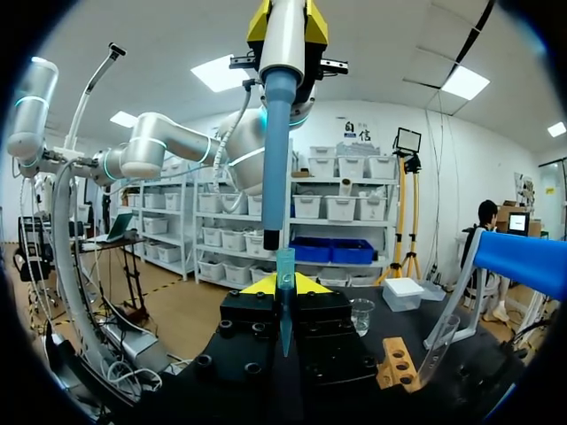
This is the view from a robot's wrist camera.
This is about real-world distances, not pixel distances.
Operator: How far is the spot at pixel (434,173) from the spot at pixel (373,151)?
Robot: 0.971 m
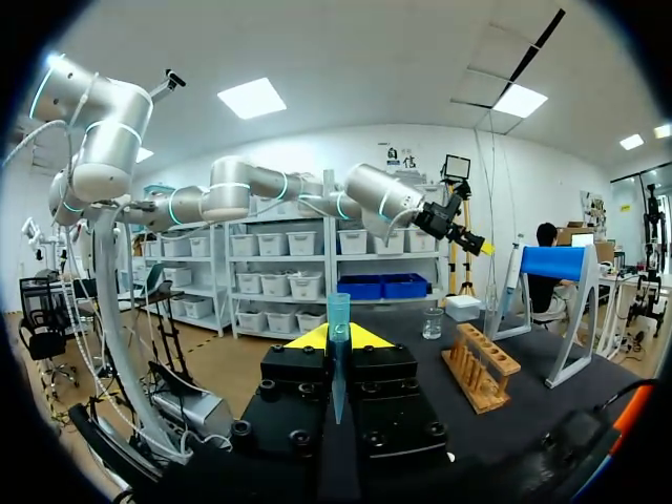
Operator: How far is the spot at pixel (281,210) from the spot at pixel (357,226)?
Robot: 0.870 m
